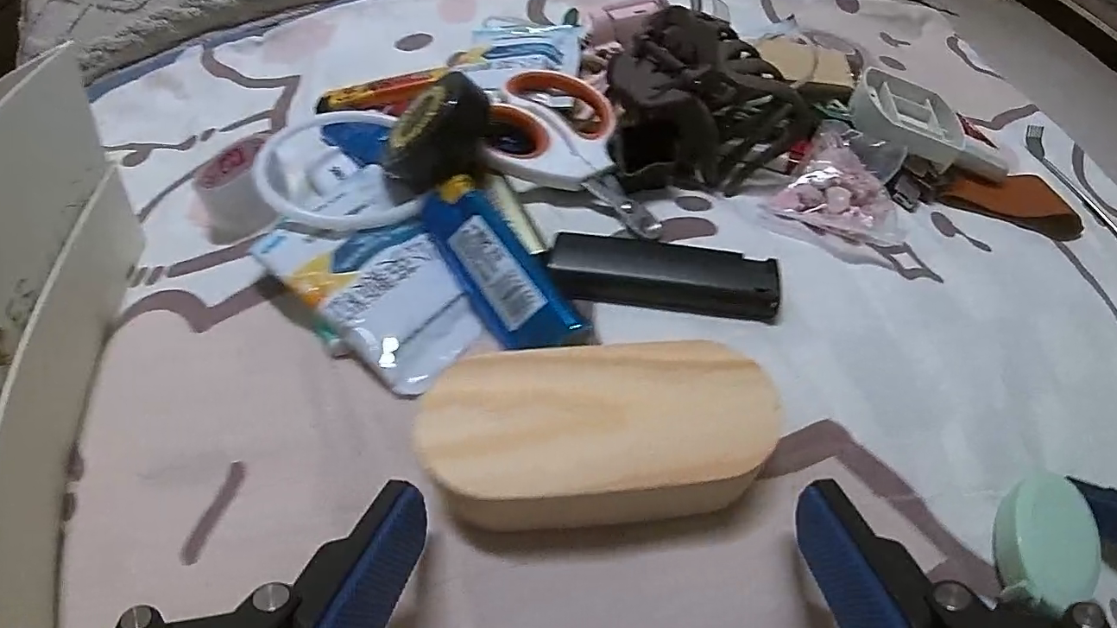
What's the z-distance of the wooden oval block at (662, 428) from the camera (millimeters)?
Approximately 116 mm
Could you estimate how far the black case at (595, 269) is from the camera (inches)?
Approximately 6.6 in
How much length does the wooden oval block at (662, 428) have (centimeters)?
Approximately 8.3 cm
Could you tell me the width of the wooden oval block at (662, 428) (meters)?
Approximately 0.042 m
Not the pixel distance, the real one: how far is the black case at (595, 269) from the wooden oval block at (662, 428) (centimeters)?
Approximately 6.8 cm
